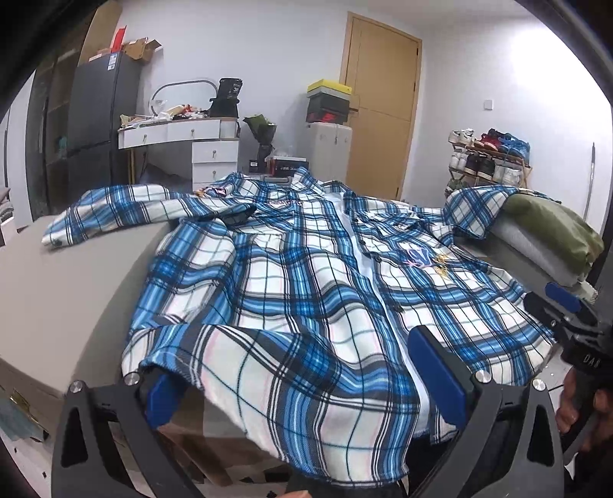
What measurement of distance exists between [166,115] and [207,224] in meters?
1.581

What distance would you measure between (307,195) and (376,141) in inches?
77.66

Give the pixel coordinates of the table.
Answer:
(58, 291)

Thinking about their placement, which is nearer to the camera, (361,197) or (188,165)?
(361,197)

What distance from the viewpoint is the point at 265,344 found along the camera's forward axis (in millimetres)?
128

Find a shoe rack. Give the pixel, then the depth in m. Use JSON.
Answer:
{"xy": [490, 157], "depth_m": 1.119}

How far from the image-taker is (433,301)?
26.5 centimetres

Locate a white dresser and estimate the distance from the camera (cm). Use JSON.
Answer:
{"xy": [207, 153], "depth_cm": 141.4}

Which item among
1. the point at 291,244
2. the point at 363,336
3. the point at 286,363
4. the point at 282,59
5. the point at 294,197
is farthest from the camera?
the point at 282,59

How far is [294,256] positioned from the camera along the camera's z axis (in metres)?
0.315

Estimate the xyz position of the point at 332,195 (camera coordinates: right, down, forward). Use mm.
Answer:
(72, -180, 630)

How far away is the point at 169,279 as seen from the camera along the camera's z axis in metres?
0.208

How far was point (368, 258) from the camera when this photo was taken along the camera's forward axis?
34.1 cm

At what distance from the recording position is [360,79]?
175.6 centimetres

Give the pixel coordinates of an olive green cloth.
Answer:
[552, 226]

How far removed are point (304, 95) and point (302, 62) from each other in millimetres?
349

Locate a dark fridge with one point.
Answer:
(100, 115)

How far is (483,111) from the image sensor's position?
4.113 ft

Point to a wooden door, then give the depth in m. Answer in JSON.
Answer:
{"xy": [379, 104], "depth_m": 1.926}

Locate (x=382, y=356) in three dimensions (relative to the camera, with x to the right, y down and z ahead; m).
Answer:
(0.058, 0.072, 0.164)

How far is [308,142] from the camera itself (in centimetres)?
168.7

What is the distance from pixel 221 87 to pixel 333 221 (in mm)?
1524

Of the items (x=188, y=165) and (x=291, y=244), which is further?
(x=188, y=165)
